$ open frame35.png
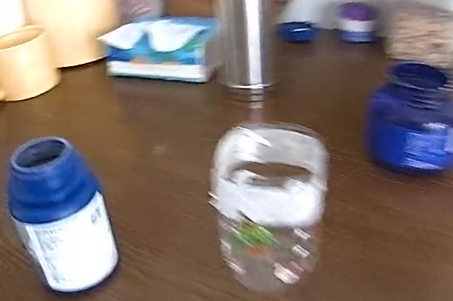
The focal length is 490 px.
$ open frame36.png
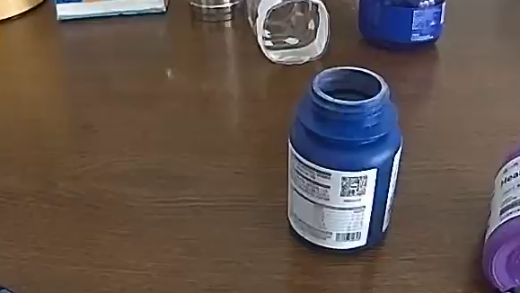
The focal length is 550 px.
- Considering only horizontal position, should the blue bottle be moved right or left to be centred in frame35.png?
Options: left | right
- right
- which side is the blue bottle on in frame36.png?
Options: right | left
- right
